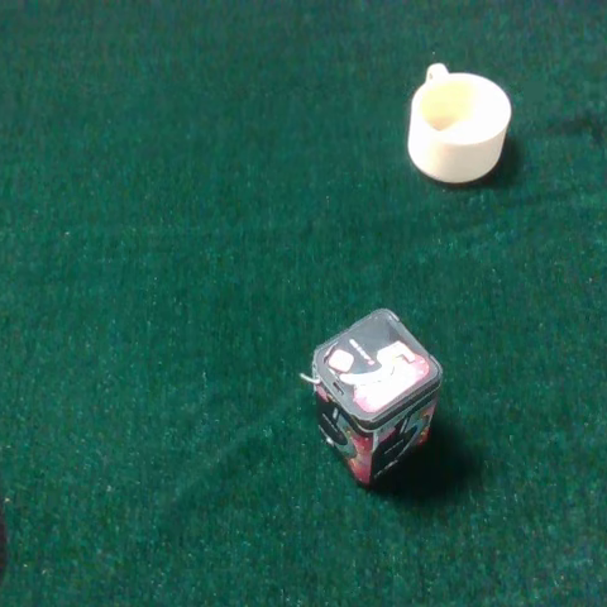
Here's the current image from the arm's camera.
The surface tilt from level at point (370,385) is 2 deg.
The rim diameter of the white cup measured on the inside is 4.9 centimetres.
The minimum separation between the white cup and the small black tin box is 14.6 centimetres.
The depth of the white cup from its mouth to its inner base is 3.2 centimetres.
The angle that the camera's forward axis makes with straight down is 32 deg.
